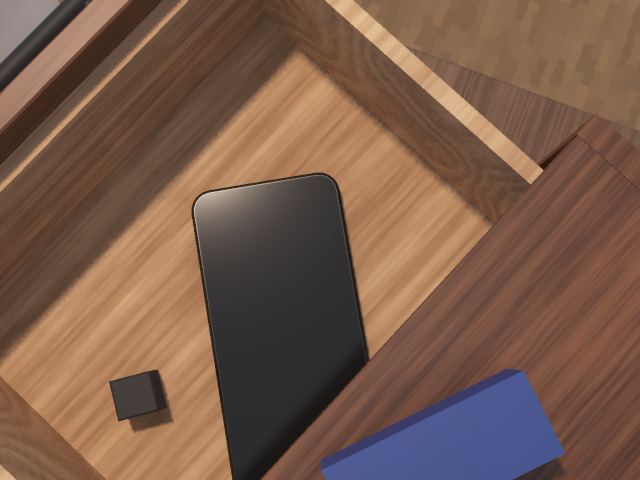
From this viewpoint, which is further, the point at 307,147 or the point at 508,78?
the point at 508,78

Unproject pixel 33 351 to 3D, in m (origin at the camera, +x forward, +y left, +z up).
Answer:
(0.468, 0.144, -0.056)

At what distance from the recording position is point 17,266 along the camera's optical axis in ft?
1.531

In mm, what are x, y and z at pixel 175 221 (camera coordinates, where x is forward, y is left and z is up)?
(476, 74, 9)

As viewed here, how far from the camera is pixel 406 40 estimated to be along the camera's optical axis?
5.002 ft

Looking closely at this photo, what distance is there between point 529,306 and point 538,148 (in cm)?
31.3

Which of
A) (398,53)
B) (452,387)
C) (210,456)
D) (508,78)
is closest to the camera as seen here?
(452,387)

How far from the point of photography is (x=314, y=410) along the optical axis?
1.498 feet

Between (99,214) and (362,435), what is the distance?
209 millimetres

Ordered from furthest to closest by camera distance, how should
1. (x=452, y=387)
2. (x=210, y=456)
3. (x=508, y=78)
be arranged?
(x=508, y=78), (x=210, y=456), (x=452, y=387)

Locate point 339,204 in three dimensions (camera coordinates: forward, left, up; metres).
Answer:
(0.469, -0.010, 0.018)

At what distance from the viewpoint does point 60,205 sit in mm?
451

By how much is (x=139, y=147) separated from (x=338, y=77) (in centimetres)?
10.9

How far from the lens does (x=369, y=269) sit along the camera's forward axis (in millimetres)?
473

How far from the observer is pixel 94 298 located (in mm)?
471

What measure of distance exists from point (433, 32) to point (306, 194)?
1121 millimetres

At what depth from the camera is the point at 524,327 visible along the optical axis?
0.338m

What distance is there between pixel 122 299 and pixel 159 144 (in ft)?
0.269

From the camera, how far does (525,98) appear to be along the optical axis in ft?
2.084

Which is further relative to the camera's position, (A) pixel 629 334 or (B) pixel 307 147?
(B) pixel 307 147

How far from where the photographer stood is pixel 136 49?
388 mm

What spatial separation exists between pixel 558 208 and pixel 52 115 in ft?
0.678

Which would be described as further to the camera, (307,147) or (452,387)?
(307,147)
